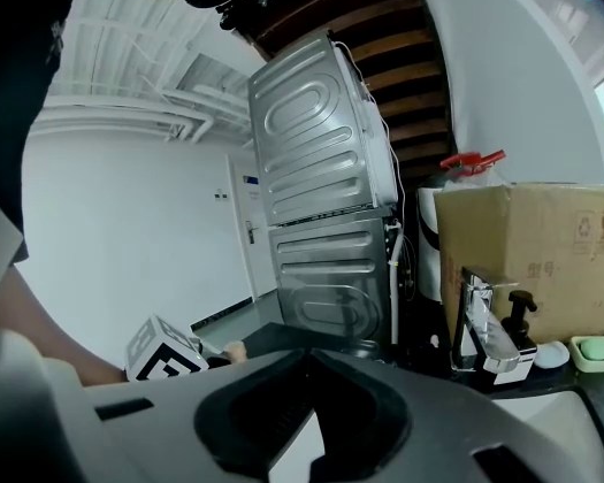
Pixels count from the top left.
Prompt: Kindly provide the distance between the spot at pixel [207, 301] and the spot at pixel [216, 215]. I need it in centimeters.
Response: Just about 105.0cm.

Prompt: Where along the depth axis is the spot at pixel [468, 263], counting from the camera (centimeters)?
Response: The depth is 28.1cm.

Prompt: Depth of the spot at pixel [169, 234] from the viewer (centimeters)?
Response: About 158.4cm from the camera.

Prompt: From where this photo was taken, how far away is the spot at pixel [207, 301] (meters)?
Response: That's 1.803m.

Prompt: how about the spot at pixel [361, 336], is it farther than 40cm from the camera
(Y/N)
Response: Y.

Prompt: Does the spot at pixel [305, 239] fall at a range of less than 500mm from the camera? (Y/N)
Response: N.

